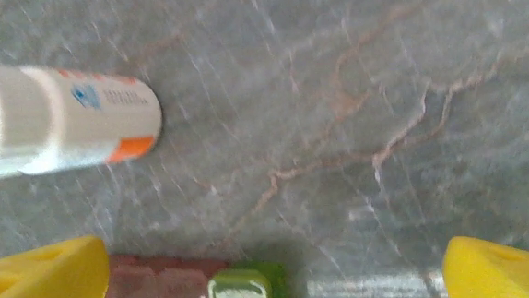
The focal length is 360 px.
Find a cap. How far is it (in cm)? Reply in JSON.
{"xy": [14, 121], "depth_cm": 12.3}
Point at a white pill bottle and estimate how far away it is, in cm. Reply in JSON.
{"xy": [44, 121], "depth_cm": 13.2}
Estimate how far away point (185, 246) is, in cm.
18.9
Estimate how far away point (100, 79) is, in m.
0.162
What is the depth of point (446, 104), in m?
0.141
